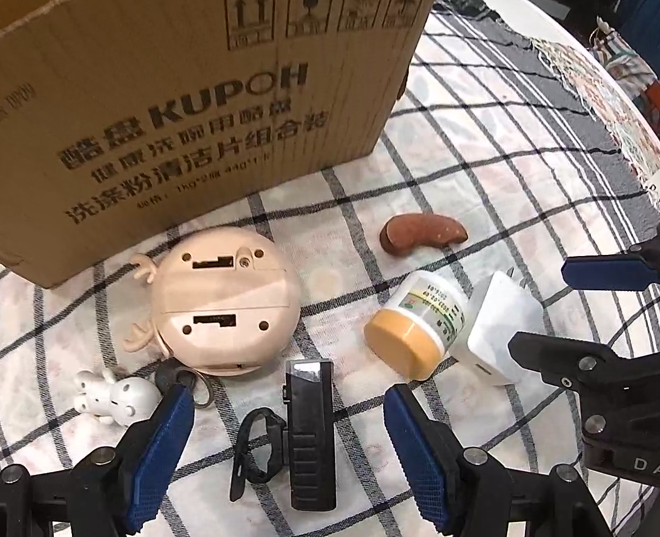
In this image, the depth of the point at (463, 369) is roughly 18 cm.
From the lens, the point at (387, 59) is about 14 cm away.
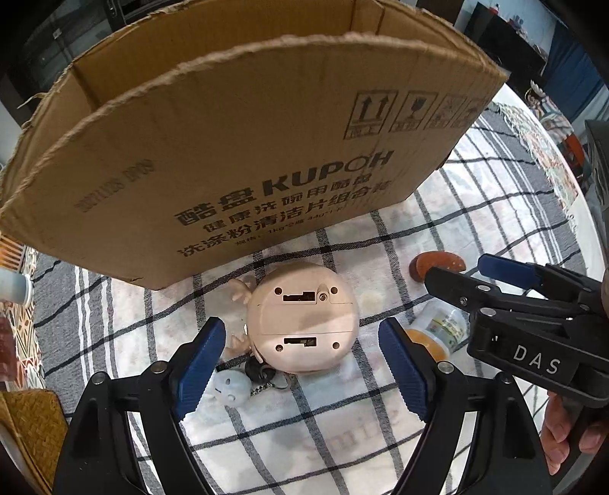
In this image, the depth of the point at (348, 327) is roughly 13 cm.
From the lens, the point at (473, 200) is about 20 cm away.
